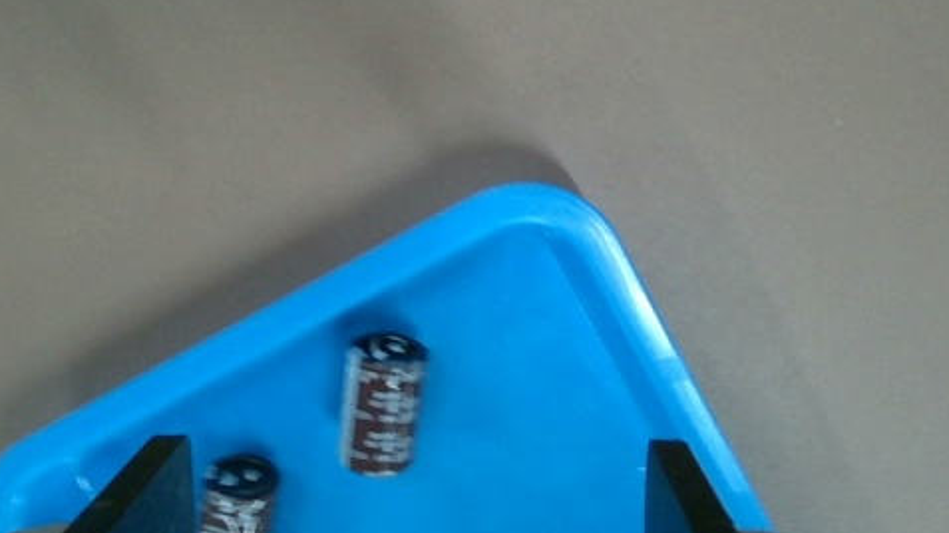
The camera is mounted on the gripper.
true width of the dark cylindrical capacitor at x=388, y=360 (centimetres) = 2.7
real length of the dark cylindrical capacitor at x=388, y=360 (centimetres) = 5.1
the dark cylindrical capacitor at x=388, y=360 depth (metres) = 0.276
